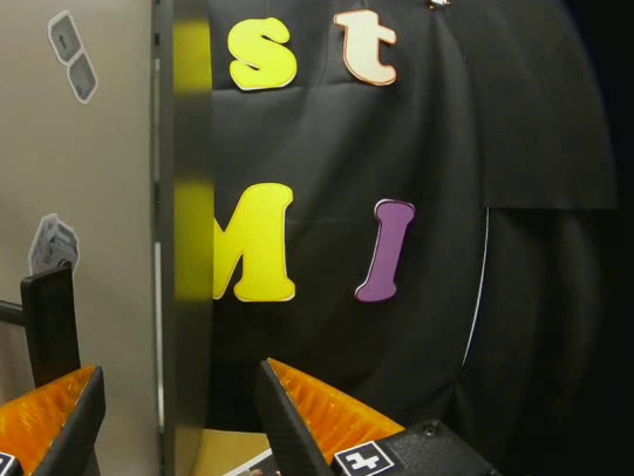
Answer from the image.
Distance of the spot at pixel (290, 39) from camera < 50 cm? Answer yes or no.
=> No
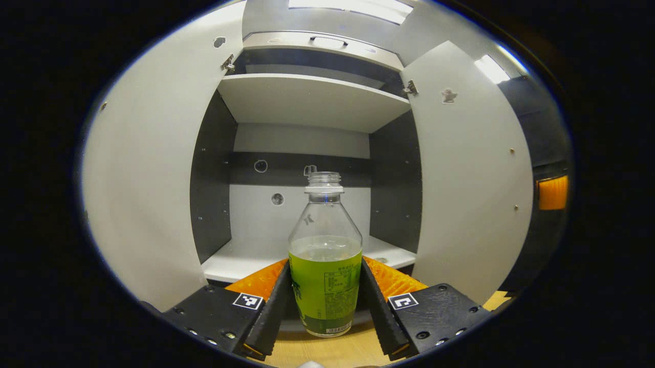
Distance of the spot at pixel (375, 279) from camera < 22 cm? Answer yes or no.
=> Yes
